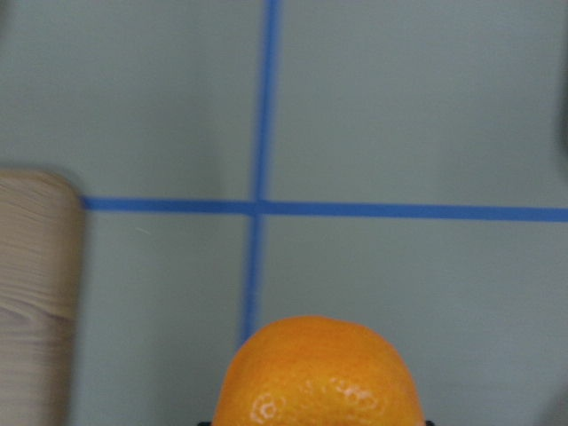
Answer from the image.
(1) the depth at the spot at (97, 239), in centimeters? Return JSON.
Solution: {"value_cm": 29.1}
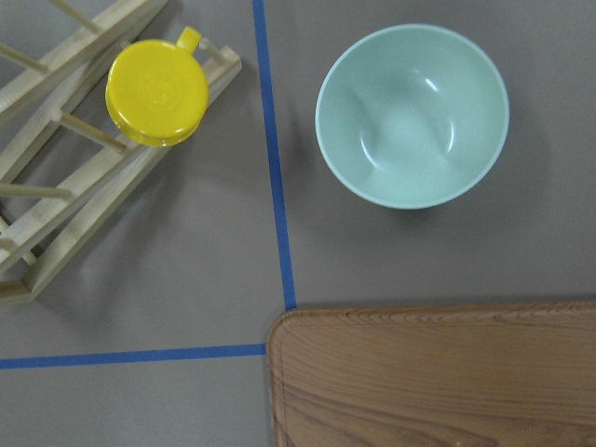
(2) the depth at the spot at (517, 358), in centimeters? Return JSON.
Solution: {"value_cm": 33.2}
